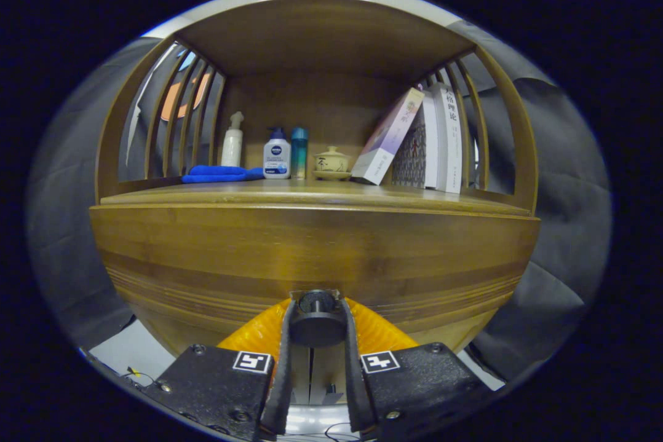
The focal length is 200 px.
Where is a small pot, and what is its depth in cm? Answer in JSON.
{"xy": [330, 160], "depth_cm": 43.1}
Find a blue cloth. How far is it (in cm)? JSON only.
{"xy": [205, 173], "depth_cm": 36.1}
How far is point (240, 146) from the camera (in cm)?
44.5
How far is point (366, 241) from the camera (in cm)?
13.7
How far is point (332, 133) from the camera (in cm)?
47.1
